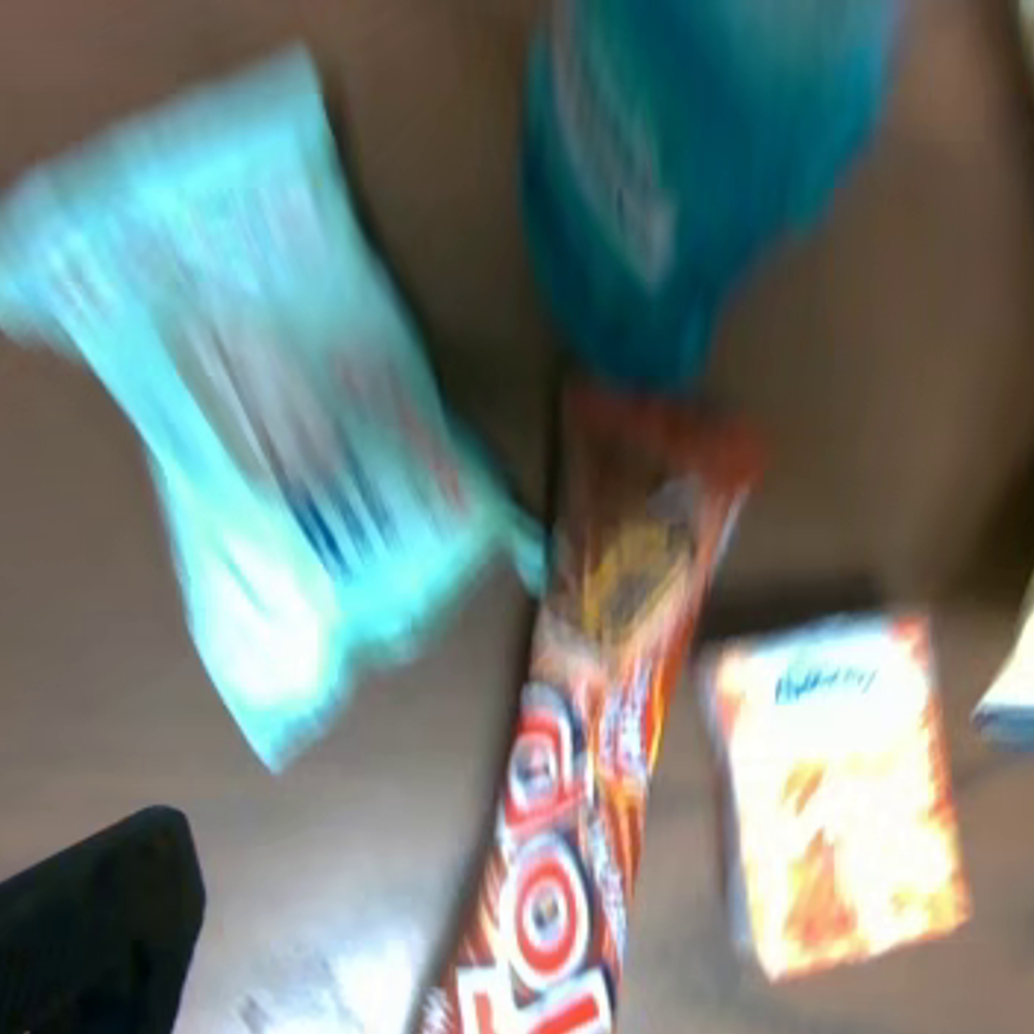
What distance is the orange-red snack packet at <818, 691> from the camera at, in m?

0.216

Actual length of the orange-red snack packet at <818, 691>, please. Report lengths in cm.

7.7

